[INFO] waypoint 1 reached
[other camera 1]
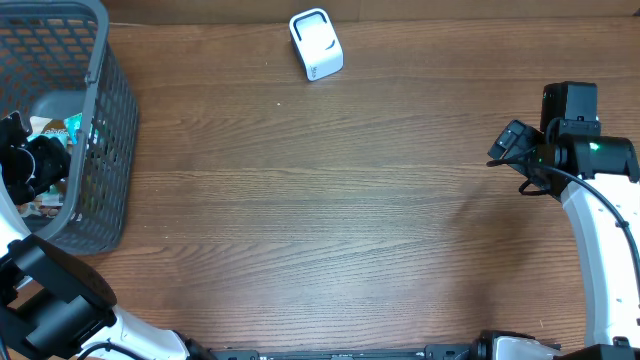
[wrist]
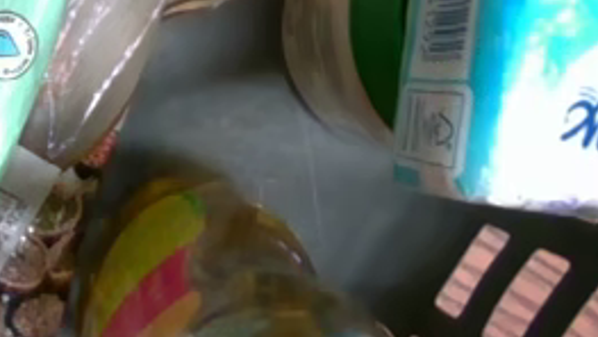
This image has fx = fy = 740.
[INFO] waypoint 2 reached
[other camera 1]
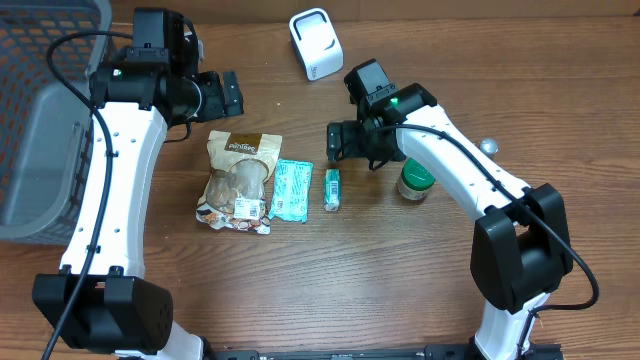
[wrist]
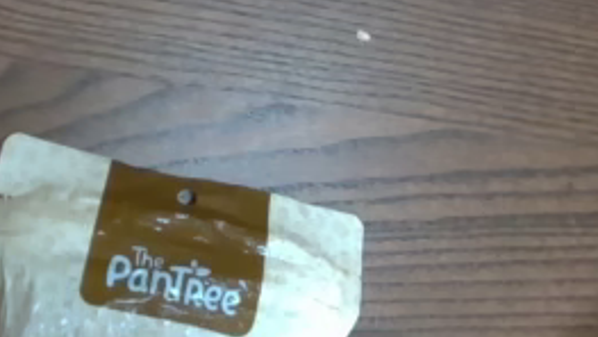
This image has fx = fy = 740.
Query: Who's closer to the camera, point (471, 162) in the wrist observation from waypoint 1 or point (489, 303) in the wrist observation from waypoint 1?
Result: Point (471, 162) in the wrist observation from waypoint 1.
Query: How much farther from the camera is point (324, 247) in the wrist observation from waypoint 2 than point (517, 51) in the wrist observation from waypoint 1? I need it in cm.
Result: 20.0 cm.
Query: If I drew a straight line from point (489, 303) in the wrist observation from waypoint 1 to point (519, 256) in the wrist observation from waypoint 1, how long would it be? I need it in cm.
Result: About 1.5 cm.
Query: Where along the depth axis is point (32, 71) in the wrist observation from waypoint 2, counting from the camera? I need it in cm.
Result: About 29.9 cm.
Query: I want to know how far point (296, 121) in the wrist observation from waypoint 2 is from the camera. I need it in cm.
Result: About 32.9 cm.
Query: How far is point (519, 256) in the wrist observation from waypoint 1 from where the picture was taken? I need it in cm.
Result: About 20.5 cm.
